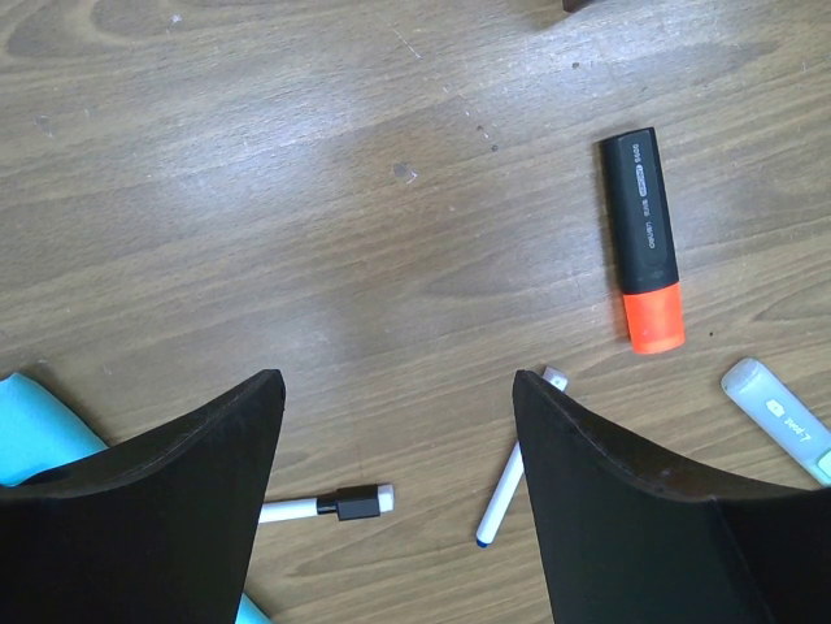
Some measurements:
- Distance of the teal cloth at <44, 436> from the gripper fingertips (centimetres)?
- 18.4 cm
